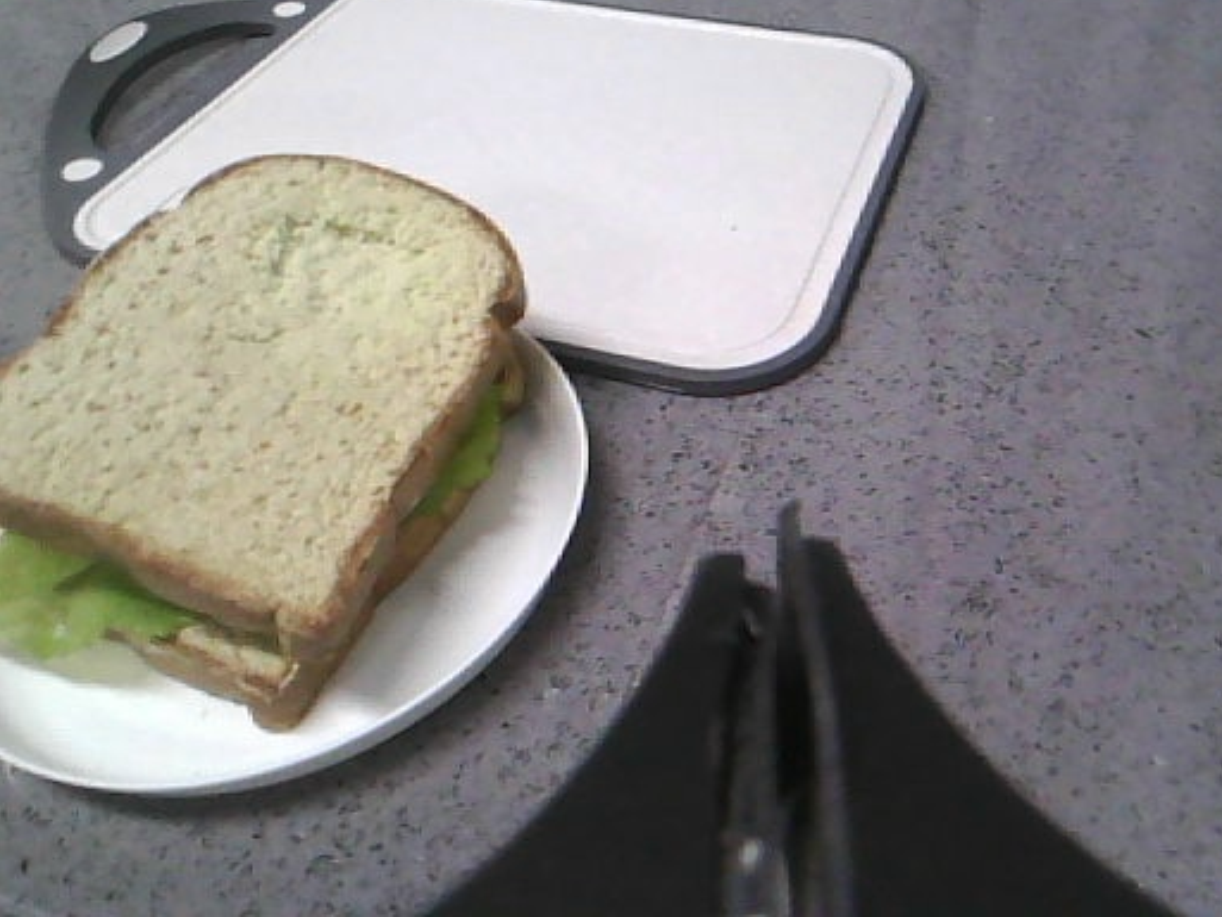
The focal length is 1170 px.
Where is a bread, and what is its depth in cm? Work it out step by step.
Position in the image: (258, 379)
Edge pixels: (77, 287), (438, 467)
Span in the image = √((438 − 77)² + (467 − 287)²) = 403 px
True span ≈ 11.1 cm
Depth = focal length × true span ÷ span in the image = 1170 × 11.1 ÷ 403 = 32.2 cm
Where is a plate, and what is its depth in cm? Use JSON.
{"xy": [94, 720], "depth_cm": 30.7}
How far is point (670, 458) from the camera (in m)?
0.376
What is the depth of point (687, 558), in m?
0.346
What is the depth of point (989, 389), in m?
0.396
